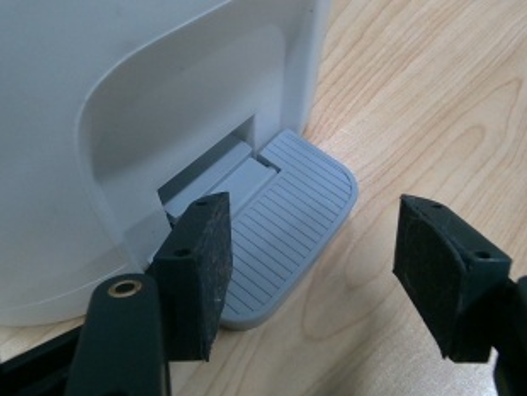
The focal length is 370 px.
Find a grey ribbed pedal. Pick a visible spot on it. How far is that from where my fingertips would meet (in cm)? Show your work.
Where the fingertips would meet: at (310, 228), depth ≈ 11.4 cm
Grey ribbed pedal: at (293, 211), depth ≈ 12.3 cm
Forward = object depth - fingertip depth = 12.3 - 11.4 = 0.9 cm
Right of the fingertips ≈ -0.5 cm
Down from the fingertips ≈ -0.5 cm
Straight-line distance = sqrt(forward^2 + right^2 + down^2) = sqrt(0.9^2 + (-0.5)^2 + (-0.5)^2) = 1.1 cm
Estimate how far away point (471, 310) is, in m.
0.07
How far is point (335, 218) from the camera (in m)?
0.12
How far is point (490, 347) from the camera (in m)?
0.07
